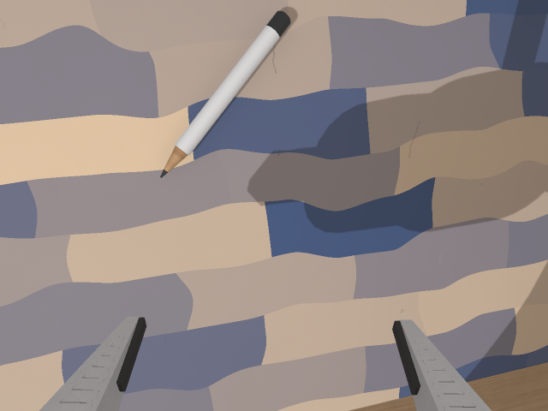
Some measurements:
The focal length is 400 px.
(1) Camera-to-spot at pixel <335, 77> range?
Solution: 20.8 centimeters
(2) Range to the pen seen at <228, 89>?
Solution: 19.0 centimeters
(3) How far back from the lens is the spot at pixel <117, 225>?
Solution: 19.8 centimeters
